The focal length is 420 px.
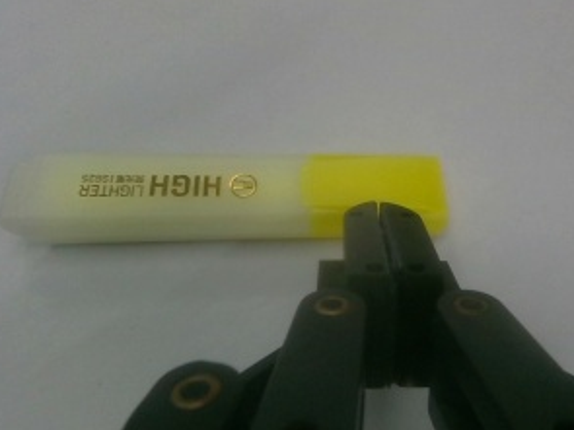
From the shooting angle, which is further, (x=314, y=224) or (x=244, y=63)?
(x=244, y=63)

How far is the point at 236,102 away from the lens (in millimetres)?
143

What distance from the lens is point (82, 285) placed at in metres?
0.12

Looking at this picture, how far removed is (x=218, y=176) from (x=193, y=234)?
1.8 cm

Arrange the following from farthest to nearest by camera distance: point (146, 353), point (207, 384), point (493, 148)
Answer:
point (493, 148), point (146, 353), point (207, 384)

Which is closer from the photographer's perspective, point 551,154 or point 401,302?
point 401,302

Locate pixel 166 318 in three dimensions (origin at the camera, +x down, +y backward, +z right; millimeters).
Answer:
(27, -117, -32)

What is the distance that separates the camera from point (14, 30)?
156mm

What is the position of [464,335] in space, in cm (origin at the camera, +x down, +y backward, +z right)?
(1.9, -6.2, 2.7)

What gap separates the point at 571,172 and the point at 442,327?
9.9 centimetres

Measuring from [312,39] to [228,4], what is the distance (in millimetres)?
35

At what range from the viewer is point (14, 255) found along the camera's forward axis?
125 mm

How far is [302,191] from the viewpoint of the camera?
0.11 metres

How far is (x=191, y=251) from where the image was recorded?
0.12m

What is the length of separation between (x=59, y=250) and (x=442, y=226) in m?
0.11

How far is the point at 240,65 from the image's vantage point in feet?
0.49

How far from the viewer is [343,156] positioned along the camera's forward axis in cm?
12.0

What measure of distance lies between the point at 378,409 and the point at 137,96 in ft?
0.40

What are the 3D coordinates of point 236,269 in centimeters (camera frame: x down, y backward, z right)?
(1.5, -12.1, -1.4)

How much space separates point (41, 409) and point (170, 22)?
5.01 inches

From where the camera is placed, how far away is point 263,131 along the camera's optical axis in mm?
138

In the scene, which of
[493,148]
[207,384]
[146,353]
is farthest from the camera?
[493,148]
